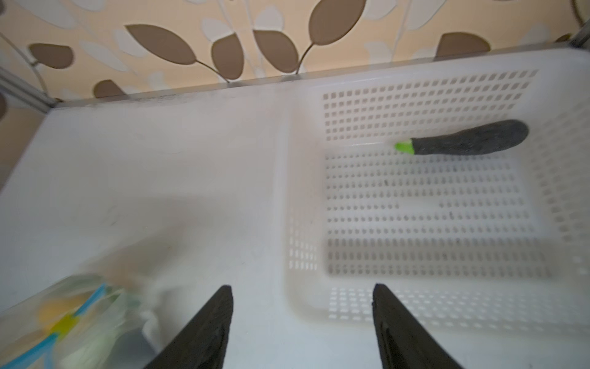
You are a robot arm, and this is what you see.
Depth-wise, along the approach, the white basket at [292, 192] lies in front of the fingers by 141 millimeters.
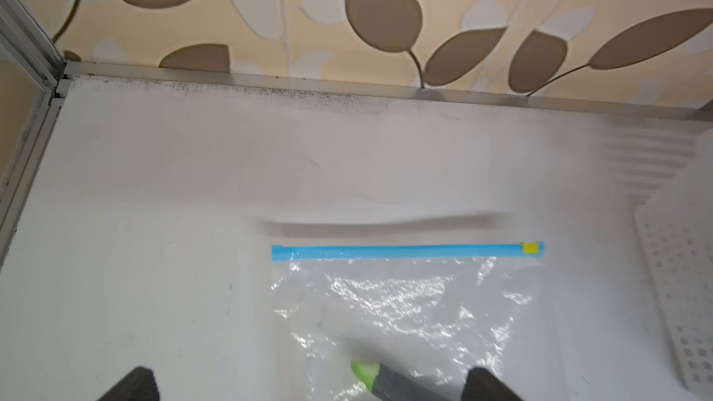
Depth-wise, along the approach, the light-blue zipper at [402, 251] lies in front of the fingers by 190 millimeters.
